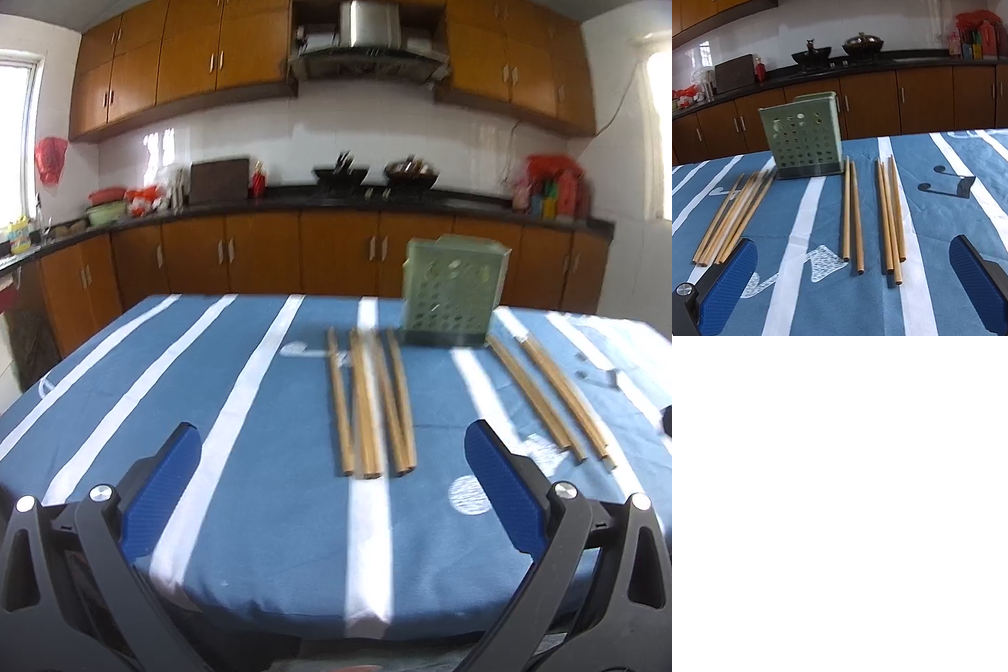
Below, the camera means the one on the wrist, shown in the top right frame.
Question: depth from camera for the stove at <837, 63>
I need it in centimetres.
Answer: about 162.3 centimetres

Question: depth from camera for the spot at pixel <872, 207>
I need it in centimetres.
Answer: about 32.3 centimetres

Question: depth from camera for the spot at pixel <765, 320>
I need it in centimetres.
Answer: about 18.1 centimetres

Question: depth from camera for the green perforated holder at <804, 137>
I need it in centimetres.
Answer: about 40.3 centimetres

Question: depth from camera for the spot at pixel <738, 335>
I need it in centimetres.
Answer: about 16.5 centimetres

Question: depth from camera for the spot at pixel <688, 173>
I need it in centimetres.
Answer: about 57.8 centimetres

